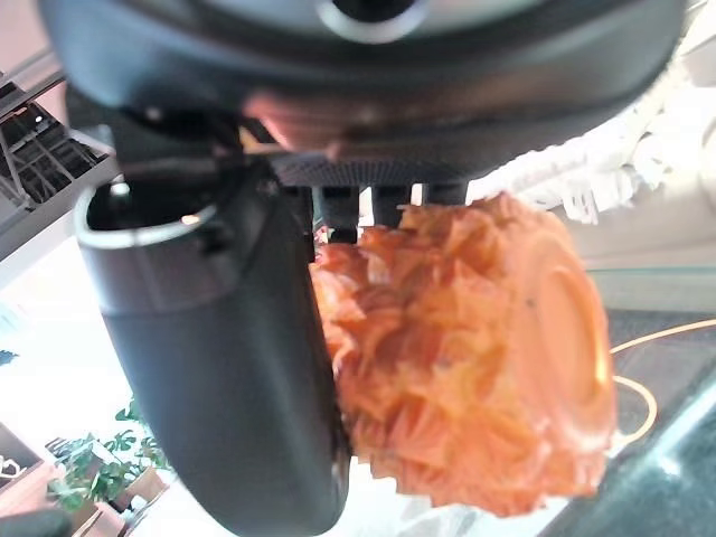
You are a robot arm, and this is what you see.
Estimate the distance from the camera to the spot at column 149, row 382. A rough figure will do.
Answer:
0.06 m.
Estimate the distance from the camera to the spot at column 467, row 341. A rough figure will do.
Answer:
0.07 m.
Estimate the distance from the camera to the spot at column 493, row 158. A rough figure will do.
Answer:
0.06 m.
Estimate the distance from the camera to the spot at column 396, row 215. A rough figure will do.
Answer:
0.11 m.
Estimate the distance from the camera to the spot at column 233, row 405. A rough figure will do.
Answer:
0.06 m.
Estimate the distance from the camera to the spot at column 254, row 501. A rough figure will do.
Answer:
0.07 m.
Measure how far the spot at column 149, row 382 and the spot at column 467, row 341 are from each other. A rough figure will do.
Answer:
0.06 m.
From where this photo was taken, how far away is the spot at column 597, row 143? A rough figure will do.
Answer:
0.47 m.
